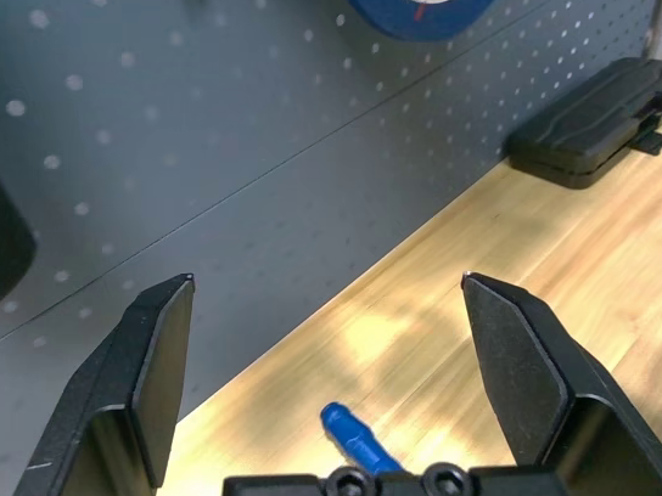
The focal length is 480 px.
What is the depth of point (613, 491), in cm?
7.8
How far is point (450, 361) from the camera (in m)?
0.336
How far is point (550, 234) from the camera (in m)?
0.410
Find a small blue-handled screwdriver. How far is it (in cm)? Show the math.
Position in the image: (355, 439)
Endpoints: (347, 455), (370, 432)
Span in the image = √((370 − 347)² + (455 − 432)²) = 33 px
True span ≈ 1.9 cm
Distance from the camera = focal length × true span ÷ span in the image = 480 × 1.9 ÷ 33 = 27.6 cm
